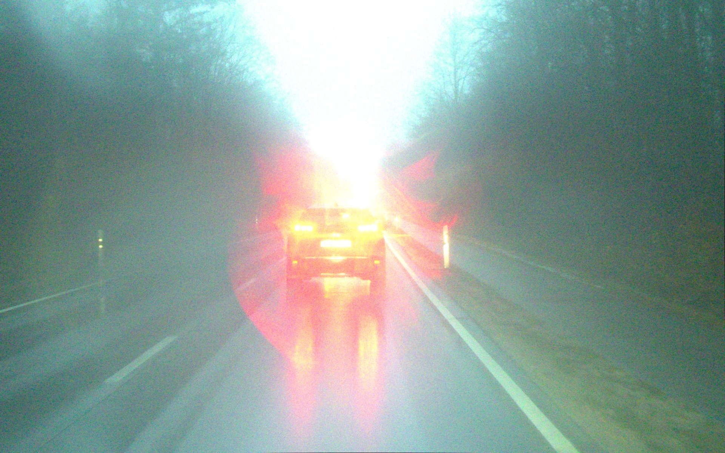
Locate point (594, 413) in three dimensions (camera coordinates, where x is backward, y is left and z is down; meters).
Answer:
(-9.71, -1.76, 1.43)

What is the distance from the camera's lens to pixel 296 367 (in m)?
21.7

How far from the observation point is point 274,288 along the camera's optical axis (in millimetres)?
21519

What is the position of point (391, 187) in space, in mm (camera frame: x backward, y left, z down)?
(-21753, -523, -583)

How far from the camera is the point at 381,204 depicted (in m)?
21.5

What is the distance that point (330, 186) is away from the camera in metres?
21.6

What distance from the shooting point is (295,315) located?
21.6m

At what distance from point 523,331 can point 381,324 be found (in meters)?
5.88

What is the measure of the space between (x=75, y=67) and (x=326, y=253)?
2946cm

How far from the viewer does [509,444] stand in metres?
8.29

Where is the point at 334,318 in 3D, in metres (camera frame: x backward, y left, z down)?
(-21.80, 0.43, 1.61)

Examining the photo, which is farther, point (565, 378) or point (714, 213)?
point (714, 213)

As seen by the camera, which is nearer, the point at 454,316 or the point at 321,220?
the point at 454,316

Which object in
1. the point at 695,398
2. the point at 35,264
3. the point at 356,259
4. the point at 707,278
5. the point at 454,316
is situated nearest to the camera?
the point at 695,398

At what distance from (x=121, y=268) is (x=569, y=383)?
73.0 feet

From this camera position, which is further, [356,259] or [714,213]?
[714,213]

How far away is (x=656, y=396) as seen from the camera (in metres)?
11.0

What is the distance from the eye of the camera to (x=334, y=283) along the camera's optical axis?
71.3 ft

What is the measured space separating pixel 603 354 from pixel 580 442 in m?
5.85

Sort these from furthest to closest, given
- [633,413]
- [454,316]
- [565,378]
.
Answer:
[454,316] → [565,378] → [633,413]

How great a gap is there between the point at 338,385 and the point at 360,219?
2.77 m

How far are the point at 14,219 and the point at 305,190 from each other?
77.1ft

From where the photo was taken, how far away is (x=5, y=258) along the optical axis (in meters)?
43.0
